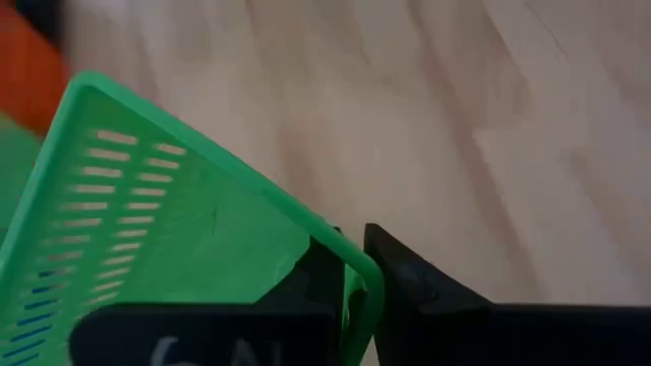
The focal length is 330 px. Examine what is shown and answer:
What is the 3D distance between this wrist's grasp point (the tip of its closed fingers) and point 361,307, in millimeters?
31

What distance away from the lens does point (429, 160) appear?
24.6cm

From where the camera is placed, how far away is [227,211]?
14.6 centimetres

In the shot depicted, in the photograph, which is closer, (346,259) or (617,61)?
(346,259)

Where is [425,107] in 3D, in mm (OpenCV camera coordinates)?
(76, -61, 256)

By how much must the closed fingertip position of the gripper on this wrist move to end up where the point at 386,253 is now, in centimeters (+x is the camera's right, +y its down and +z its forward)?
(0.4, -0.2, -2.8)

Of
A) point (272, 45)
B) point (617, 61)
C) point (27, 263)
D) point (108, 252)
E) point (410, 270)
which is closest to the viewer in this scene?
point (410, 270)

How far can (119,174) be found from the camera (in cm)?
12.5

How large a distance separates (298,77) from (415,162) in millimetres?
127

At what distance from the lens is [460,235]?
23.0 centimetres

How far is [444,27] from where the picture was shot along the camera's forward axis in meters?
0.268

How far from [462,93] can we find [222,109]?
8.12 inches

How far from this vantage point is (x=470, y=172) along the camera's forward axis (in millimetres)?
237

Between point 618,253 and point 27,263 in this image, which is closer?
point 27,263

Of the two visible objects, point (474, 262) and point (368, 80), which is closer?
point (474, 262)

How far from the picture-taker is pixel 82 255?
12.7cm

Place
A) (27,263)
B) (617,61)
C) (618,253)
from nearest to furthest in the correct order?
(27,263) → (618,253) → (617,61)

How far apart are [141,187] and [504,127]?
23.4 cm

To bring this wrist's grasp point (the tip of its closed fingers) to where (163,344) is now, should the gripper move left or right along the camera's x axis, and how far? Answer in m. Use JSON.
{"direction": "left", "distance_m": 0.027}

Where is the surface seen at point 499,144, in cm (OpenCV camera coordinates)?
(12.4, -3.0, 23.7)

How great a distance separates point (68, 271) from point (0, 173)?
25.3cm

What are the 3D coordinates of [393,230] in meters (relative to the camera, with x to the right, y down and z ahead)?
(0.047, 0.032, 0.241)

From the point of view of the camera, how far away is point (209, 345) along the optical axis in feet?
0.112

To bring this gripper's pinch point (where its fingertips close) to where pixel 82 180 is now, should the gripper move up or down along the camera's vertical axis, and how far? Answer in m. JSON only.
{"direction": "up", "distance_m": 0.021}

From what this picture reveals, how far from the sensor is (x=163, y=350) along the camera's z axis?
0.034m

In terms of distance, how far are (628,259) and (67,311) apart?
0.302 metres

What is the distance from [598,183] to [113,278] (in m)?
0.287
